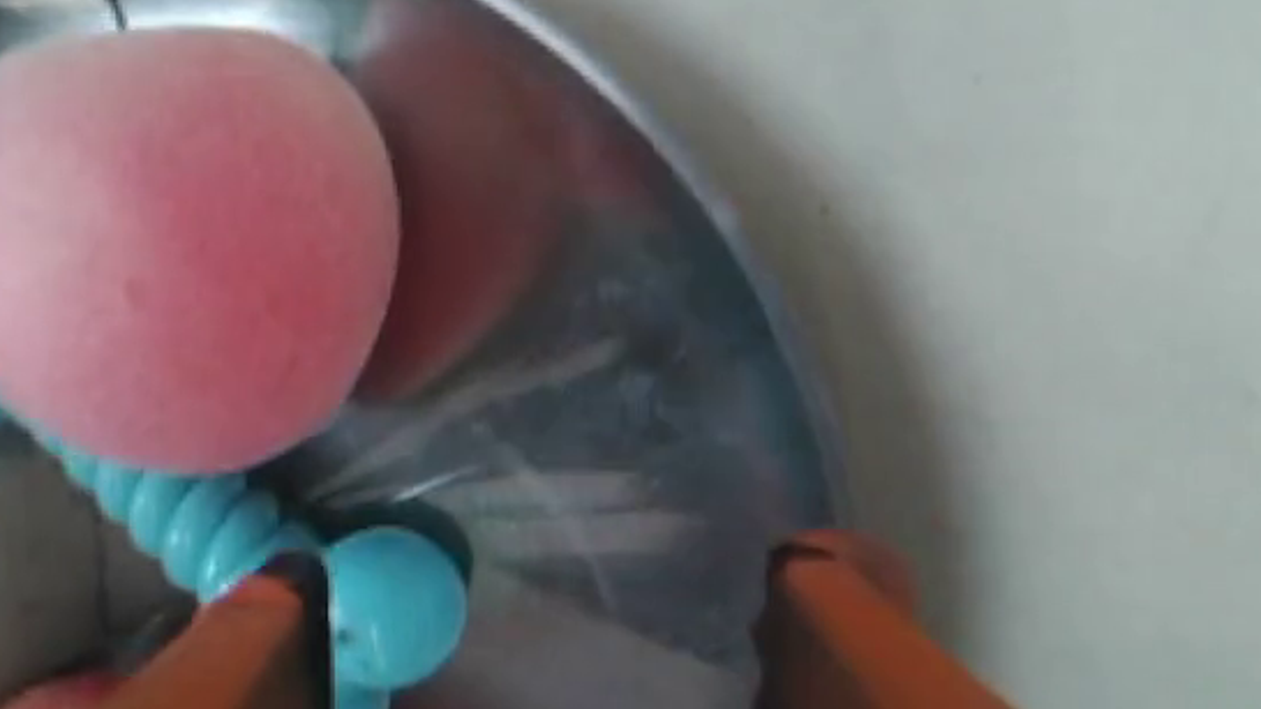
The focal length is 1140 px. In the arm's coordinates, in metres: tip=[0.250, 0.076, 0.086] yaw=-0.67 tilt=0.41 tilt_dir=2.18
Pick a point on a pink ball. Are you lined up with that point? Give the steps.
Pink ball: pixel (153, 213)
Going straight down, the gripper lands at: (744, 401)
Error right in the picture ≈ -0.074 m
Error up in the picture ≈ 0.036 m
Picture right, in the arm's axes = (cos(yaw), sin(yaw)) = (cos(-0.67), sin(-0.67)) = (0.784, -0.621)
Picture up, in the arm's axes = (-sin(yaw), cos(yaw)) = (0.621, 0.784)
Move = error right × picture right + error up × picture up = -0.074 × (0.784, -0.621) + 0.036 × (0.621, 0.784) = (-0.036, 0.074) m
Goal = tip + move = (0.250, 0.076) + (-0.036, 0.074) = (0.214, 0.150) m
Length of the move = √((-0.036)² + 0.074²) = 0.082 m
Lined up (within 0.02 m)? 0.082 ≥ 0.02, so no
